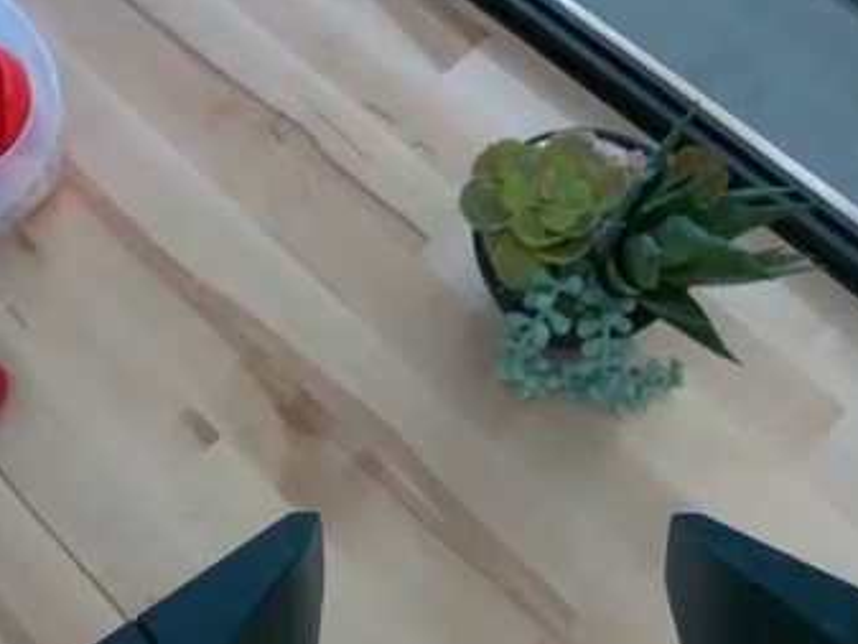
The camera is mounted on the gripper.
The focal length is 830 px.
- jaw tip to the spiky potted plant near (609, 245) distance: 25 cm
